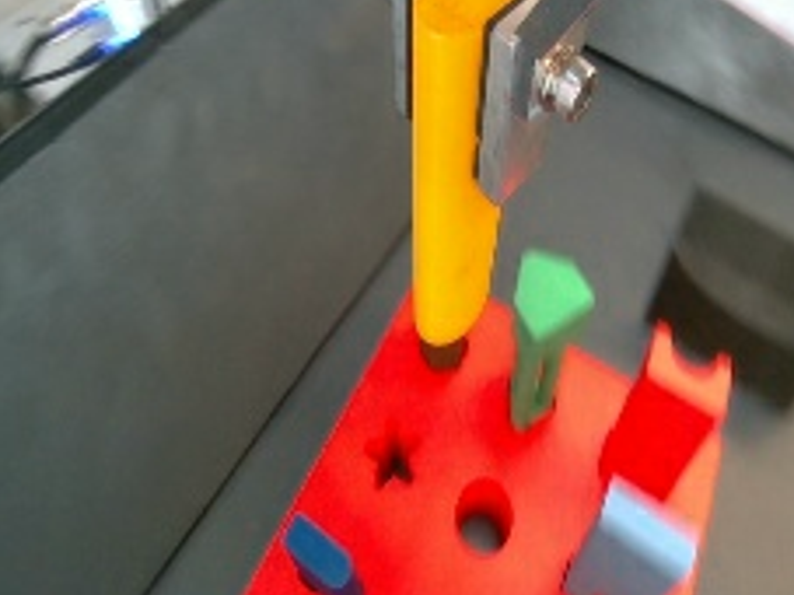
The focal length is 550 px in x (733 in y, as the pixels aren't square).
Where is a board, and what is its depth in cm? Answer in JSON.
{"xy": [362, 477], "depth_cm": 35.4}
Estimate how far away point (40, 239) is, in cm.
33.5
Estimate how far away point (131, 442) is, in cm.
36.2
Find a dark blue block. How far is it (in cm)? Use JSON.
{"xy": [327, 568], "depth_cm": 28.0}
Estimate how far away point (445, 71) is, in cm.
12.3
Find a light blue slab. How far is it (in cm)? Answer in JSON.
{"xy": [627, 547], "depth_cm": 24.4}
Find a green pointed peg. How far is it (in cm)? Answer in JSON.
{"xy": [543, 344], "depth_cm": 29.6}
